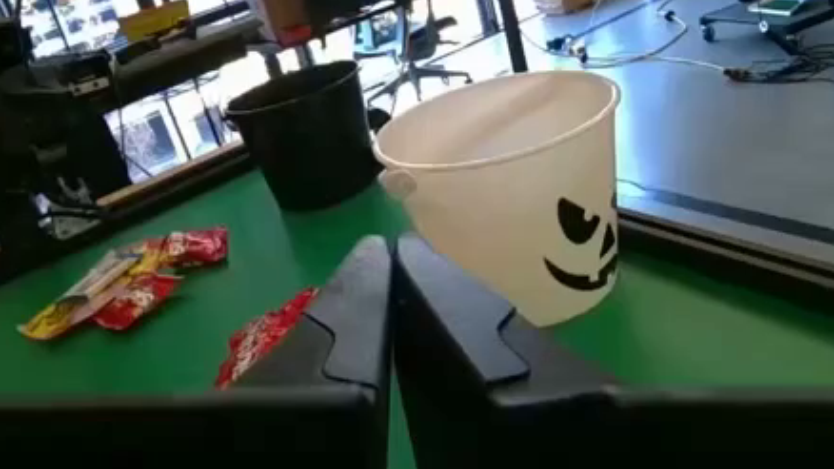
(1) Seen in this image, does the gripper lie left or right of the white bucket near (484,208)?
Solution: left
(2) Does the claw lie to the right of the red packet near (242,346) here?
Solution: Yes
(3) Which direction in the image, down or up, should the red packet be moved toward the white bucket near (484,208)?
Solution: up
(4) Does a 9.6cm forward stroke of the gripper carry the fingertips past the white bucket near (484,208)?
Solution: No
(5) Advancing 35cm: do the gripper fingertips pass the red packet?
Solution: Yes
